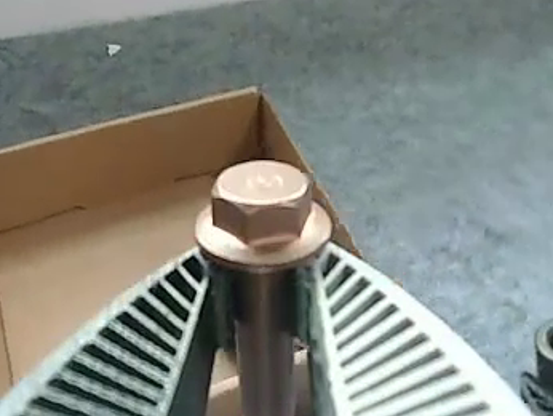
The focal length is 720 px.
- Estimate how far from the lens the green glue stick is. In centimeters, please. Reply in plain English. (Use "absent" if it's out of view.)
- absent
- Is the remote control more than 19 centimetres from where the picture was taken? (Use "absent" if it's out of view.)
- absent
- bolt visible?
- Yes
